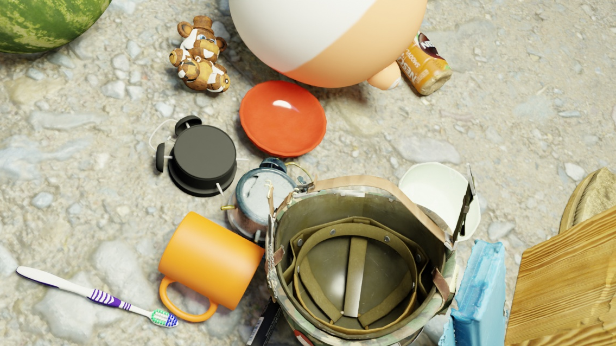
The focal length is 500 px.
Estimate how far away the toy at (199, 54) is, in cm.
69.5
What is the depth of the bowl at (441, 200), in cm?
66.8
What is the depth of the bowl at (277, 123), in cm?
69.1
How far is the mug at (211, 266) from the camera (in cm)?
56.3
